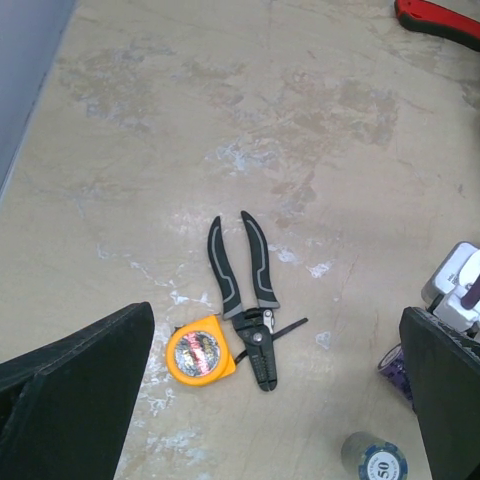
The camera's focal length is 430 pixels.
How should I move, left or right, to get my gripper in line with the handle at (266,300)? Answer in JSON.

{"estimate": "left"}

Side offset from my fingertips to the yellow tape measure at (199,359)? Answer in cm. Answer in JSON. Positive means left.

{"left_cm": 8}

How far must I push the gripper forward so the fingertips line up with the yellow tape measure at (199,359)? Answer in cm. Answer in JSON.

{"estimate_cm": 10}

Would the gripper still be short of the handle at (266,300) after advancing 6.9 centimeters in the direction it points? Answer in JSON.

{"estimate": true}

